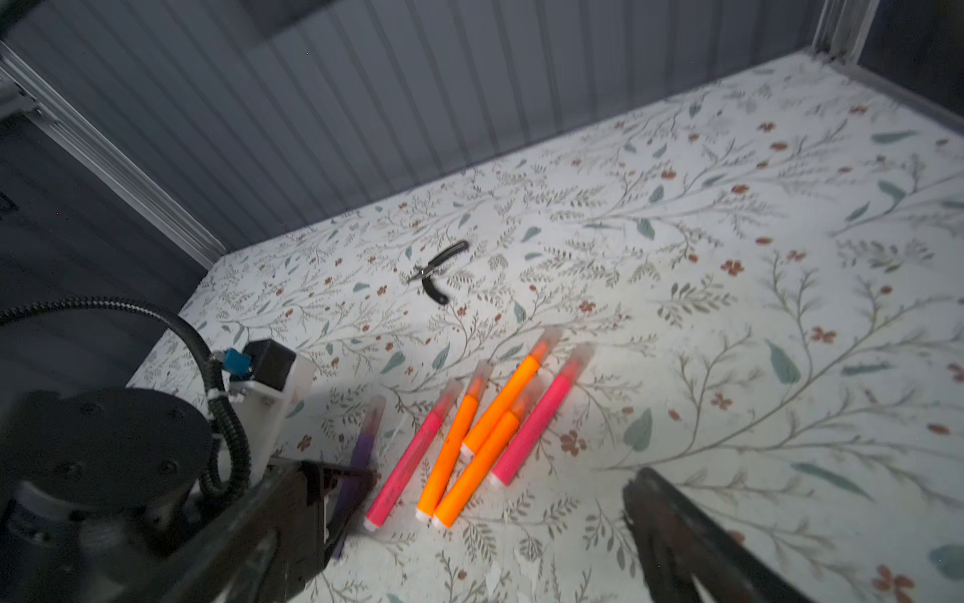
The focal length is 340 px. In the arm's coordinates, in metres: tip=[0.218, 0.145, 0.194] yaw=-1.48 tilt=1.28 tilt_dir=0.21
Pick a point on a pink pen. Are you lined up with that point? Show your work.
Pink pen: at (427, 432)
Spot straight below the gripper: (570, 582)
Error right in the image ≈ -0.103 m
Error up in the image ≈ 0.104 m
Image right, in the arm's axes = (cos(yaw), sin(yaw)) = (cos(-1.48), sin(-1.48)) = (0.091, -0.996)
Image up, in the arm's axes = (-sin(yaw), cos(yaw)) = (0.996, 0.091)
Move = error right · image right + error up · image up = -0.103 · (0.091, -0.996) + 0.104 · (0.996, 0.091) = (0.094, 0.112) m
Target = tip + move = (0.218, 0.145) + (0.094, 0.112) = (0.312, 0.257) m
Length of the move = √(0.094² + 0.112²) = 0.146 m
Lined up (within 0.02 m)? 0.146 ≥ 0.02, so no
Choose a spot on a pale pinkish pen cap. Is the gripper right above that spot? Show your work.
Pale pinkish pen cap: at (483, 369)
Spot straight below the gripper: (570, 582)
Error right in the image ≈ -0.046 m
Error up in the image ≈ 0.153 m
Image right, in the arm's axes = (cos(yaw), sin(yaw)) = (cos(-1.48), sin(-1.48)) = (0.091, -0.996)
Image up, in the arm's axes = (-sin(yaw), cos(yaw)) = (0.996, 0.091)
Move = error right · image right + error up · image up = -0.046 · (0.091, -0.996) + 0.153 · (0.996, 0.091) = (0.148, 0.060) m
Target = tip + move = (0.218, 0.145) + (0.148, 0.060) = (0.366, 0.205) m
Length of the move = √(0.148² + 0.060²) = 0.160 m
Lined up (within 0.02 m)? 0.160 ≥ 0.02, so no
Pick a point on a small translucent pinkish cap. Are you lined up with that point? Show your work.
Small translucent pinkish cap: at (550, 337)
Spot straight below the gripper: (570, 582)
Error right in the image ≈ 0.021 m, ignoring height (the point only appears left of the landing spot because of the viewpoint)
Error up in the image ≈ 0.169 m
Image right, in the arm's axes = (cos(yaw), sin(yaw)) = (cos(-1.48), sin(-1.48)) = (0.091, -0.996)
Image up, in the arm's axes = (-sin(yaw), cos(yaw)) = (0.996, 0.091)
Move = error right · image right + error up · image up = 0.021 · (0.091, -0.996) + 0.169 · (0.996, 0.091) = (0.170, -0.006) m
Target = tip + move = (0.218, 0.145) + (0.170, -0.006) = (0.388, 0.139) m
Length of the move = √(0.170² + (-0.006)²) = 0.170 m
Lined up (within 0.02 m)? 0.170 ≥ 0.02, so no
